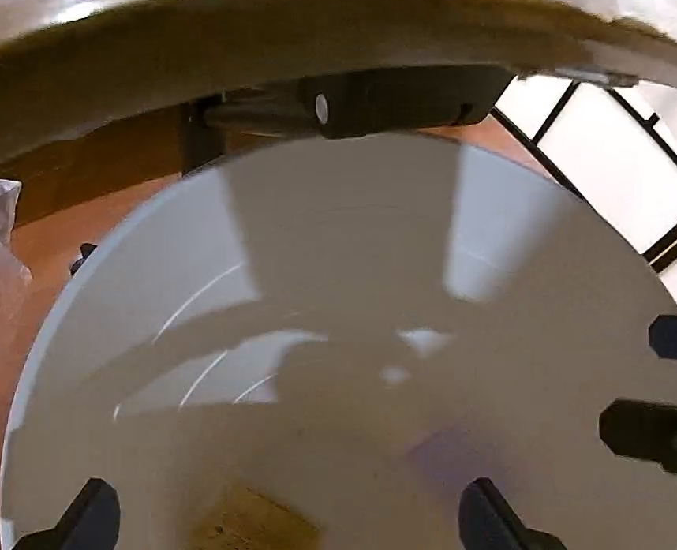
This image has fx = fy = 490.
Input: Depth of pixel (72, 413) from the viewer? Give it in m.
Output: 0.133 metres
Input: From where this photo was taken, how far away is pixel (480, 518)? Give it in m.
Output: 0.099 metres
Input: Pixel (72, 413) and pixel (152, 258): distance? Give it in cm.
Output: 5.8 centimetres
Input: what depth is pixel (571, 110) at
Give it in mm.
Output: 1136 millimetres
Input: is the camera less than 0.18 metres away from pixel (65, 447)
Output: yes
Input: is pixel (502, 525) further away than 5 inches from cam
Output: no
